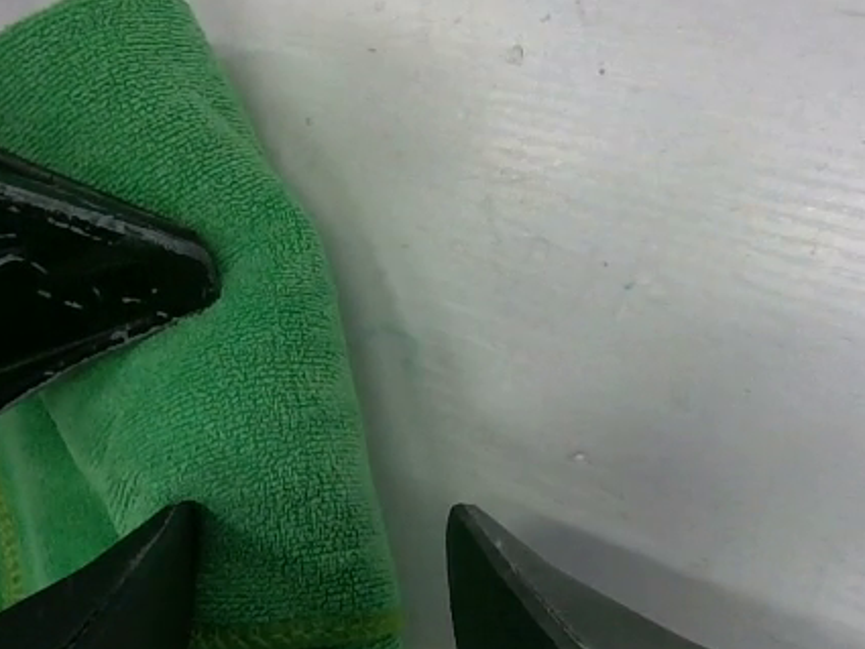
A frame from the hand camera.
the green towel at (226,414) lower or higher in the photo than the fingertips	higher
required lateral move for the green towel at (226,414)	left
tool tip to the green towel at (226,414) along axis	0.015 m
